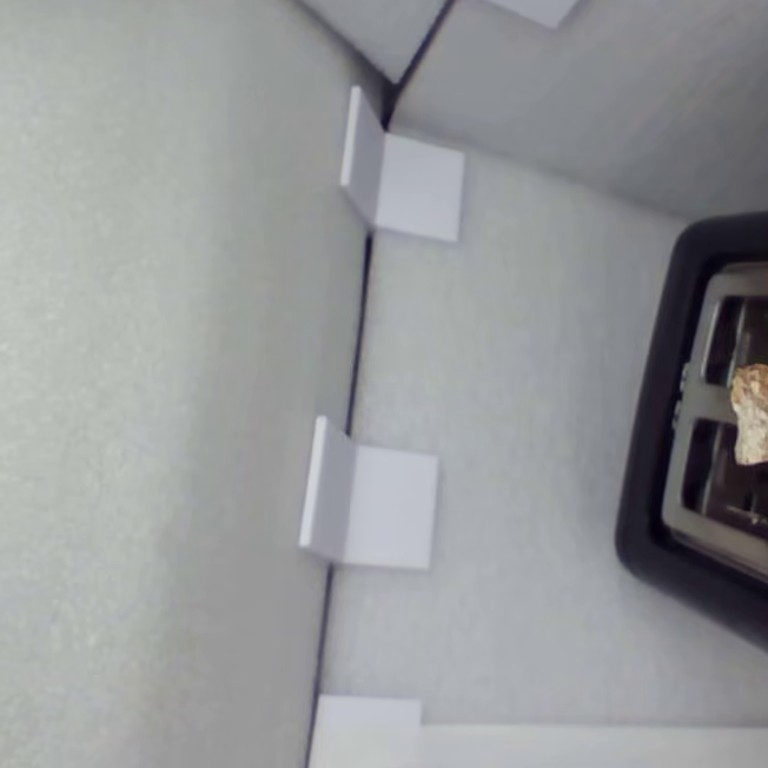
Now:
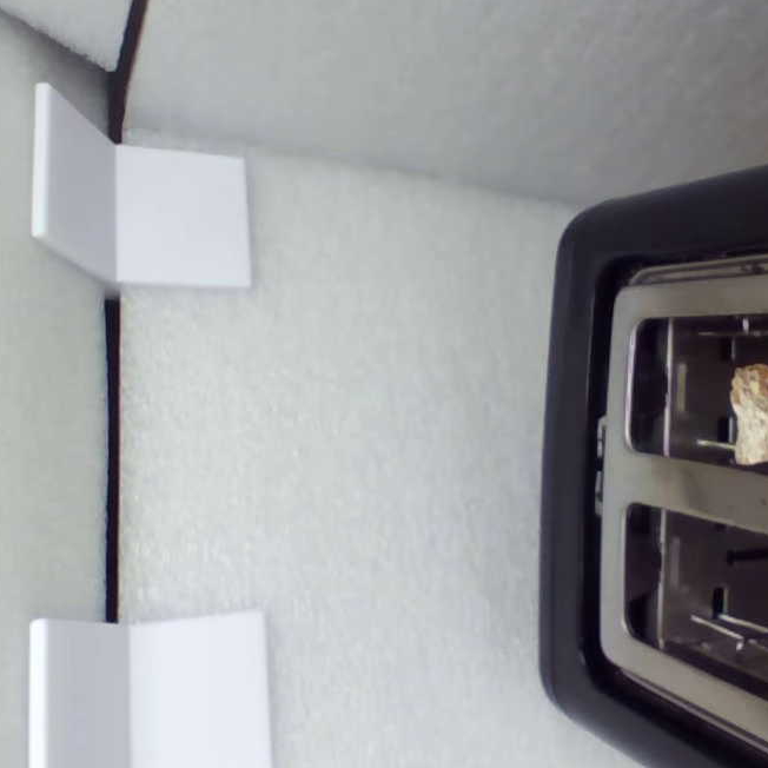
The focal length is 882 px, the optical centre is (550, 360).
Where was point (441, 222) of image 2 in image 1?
[589, 218]
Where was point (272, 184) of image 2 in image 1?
[478, 174]
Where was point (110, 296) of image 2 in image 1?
[368, 233]
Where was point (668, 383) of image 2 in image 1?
[736, 344]
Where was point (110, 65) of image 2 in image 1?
[395, 80]
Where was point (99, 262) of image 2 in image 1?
[368, 209]
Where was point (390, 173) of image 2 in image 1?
[559, 178]
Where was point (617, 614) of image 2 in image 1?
[676, 492]
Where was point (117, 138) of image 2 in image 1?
[386, 128]
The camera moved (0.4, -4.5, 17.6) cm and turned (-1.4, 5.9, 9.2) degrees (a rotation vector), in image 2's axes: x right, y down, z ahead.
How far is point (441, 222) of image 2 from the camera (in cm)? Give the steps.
Same point in image 1: (589, 218)
Lens distortion: small
With the camera's turn undone = (589, 218) rotated by (1.4, -5.9, -9.2) degrees = (473, 198)
Disparity in x = 473 - 441 = 32 px
Pixels from centre = 473 - 550 = -77 px
Depth = (focal length · move right - pixels from centre · move ahead) / disparity = (882 · 0.4 - (-77) · 17.6) / 32 = (352.8 - (-1355.2)) / 32 = 1708 / 32 = 53.4 cm
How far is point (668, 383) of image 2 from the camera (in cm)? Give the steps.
Same point in image 1: (736, 344)
Lens distortion: small
With the camera's turn undone = (736, 344) rotated by (1.4, -5.9, -9.2) degrees = (637, 301)
Disparity in y = 301 - 383 = -82 px
Pixels from centre = 301 - 360 = -59 px
Depth = (focal length · move down - pixels from centre · move ahead) / disparity = (882 · (-4.5) - (-59) · 17.6) / (-82) = (-3969 - (-1038.4)) / (-82) = -2930.6 / (-82) = 35.7 cm
